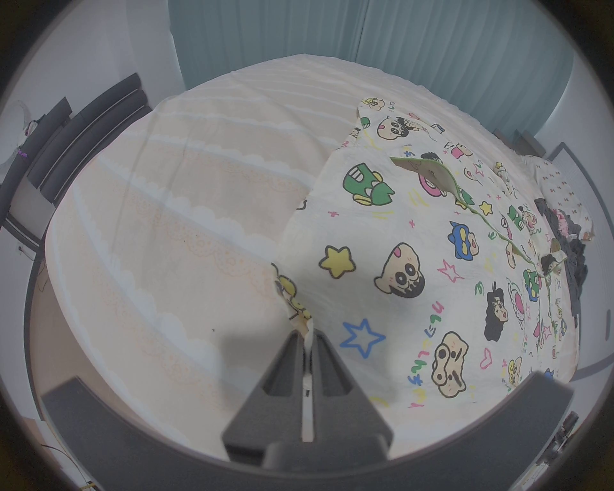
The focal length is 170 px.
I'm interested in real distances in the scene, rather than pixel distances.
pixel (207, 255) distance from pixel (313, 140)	163 mm
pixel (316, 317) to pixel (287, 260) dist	39 mm
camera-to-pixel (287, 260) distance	104 mm
